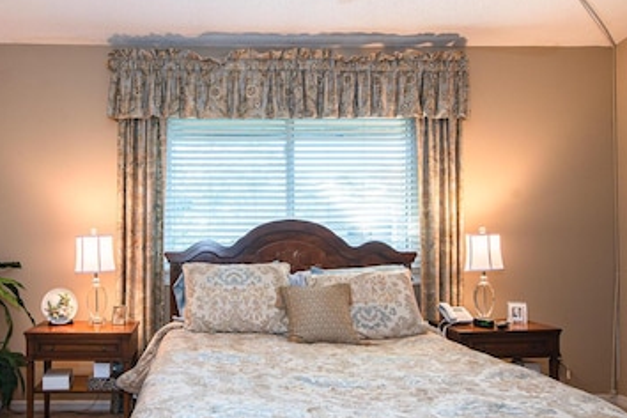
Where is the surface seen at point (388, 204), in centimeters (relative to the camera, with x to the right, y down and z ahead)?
(53, -3, 416)

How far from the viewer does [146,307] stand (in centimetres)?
365

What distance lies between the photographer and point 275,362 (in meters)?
2.46

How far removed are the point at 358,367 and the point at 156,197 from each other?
2.04 metres

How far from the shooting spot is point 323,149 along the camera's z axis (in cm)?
409

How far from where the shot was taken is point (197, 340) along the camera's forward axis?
2828 mm

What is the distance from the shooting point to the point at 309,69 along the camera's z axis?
4.00 meters

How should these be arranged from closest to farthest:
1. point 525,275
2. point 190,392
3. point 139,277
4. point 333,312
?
point 190,392 → point 333,312 → point 139,277 → point 525,275

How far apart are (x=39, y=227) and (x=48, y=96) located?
0.98 m

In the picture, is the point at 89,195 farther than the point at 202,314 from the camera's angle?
Yes

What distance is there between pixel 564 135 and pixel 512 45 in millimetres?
786

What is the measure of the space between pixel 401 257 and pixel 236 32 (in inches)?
78.7

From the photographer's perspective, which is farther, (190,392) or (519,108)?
(519,108)

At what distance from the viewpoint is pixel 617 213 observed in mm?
4494

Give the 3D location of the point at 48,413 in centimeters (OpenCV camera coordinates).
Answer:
(-182, 141, 333)

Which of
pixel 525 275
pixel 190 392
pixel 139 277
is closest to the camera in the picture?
pixel 190 392

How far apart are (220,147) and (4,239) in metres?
1.74

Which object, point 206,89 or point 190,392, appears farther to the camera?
point 206,89

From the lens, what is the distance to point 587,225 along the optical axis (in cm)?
445

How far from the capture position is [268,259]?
3.74 m

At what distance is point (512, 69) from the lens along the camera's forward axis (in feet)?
14.4

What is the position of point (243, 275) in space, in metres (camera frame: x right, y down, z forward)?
(-0.45, 0.42, 3.28)

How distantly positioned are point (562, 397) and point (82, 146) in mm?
3265
